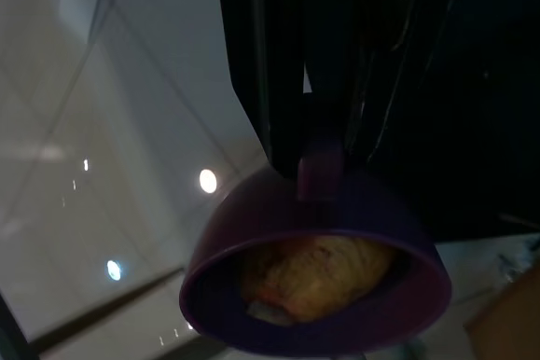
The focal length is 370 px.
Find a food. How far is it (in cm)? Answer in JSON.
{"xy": [311, 275], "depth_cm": 14.6}
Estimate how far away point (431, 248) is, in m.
0.130
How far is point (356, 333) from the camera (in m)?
0.194
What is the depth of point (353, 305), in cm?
19.5
